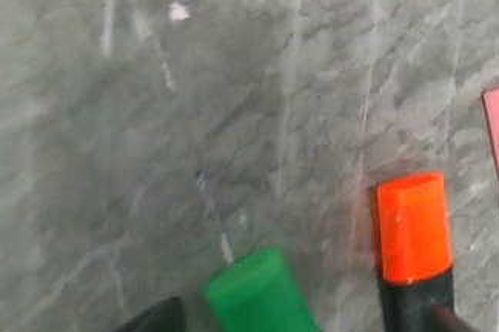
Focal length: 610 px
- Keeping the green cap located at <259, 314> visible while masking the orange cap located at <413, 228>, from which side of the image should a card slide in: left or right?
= right
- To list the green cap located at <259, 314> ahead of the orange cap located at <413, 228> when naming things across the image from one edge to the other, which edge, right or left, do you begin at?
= left
